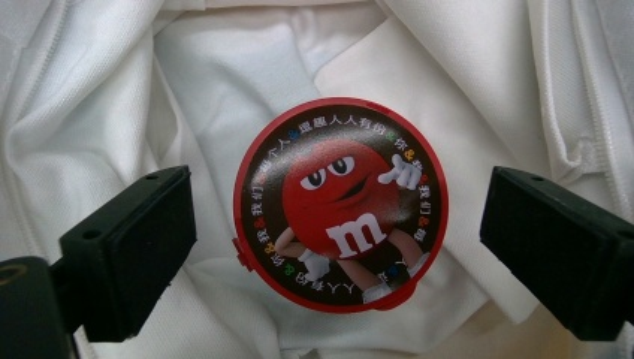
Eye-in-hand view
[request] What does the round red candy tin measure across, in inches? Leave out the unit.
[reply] 2.5
